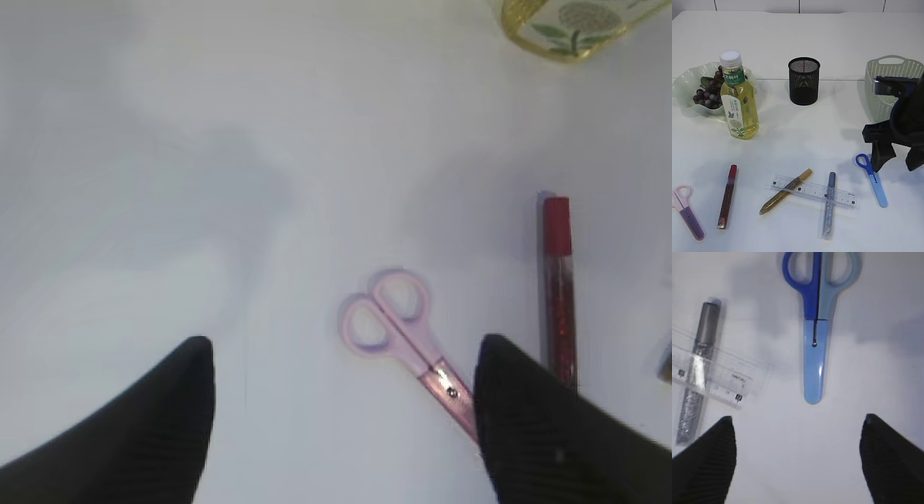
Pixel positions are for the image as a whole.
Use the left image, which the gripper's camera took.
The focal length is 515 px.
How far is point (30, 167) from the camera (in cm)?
26.2
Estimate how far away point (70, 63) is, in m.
0.268
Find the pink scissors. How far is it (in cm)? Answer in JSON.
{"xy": [406, 336], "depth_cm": 27.8}
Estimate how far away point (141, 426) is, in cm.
8.1
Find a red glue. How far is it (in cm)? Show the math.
Pixel: (557, 294)
Edge pixels: (545, 294), (573, 293)
Size in pixels = √((573 − 545)² + (294 − 293)²) = 28 px
Real size ≈ 1.5 cm
Depth = focal length × real size ÷ size in pixels = 515 × 1.5 ÷ 28 = 27.6 cm
